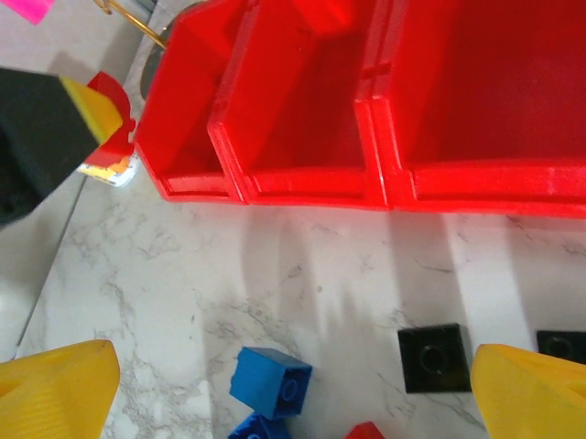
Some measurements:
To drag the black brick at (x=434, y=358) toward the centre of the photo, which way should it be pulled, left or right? left
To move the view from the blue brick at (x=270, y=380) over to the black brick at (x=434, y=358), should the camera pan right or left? right
